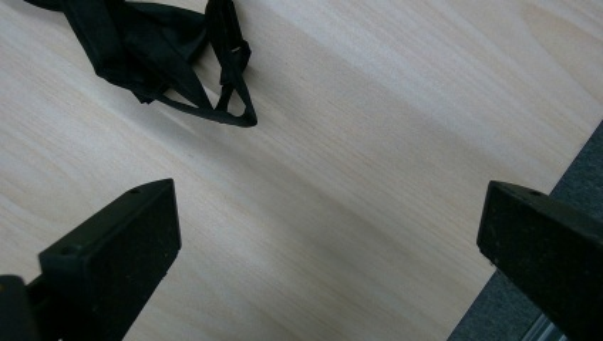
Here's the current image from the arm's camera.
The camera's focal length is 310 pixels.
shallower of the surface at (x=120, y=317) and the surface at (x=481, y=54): the surface at (x=120, y=317)
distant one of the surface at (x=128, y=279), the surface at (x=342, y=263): the surface at (x=342, y=263)
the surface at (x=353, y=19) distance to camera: 14.0cm
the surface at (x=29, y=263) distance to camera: 14.6cm
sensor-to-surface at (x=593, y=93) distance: 13.7cm
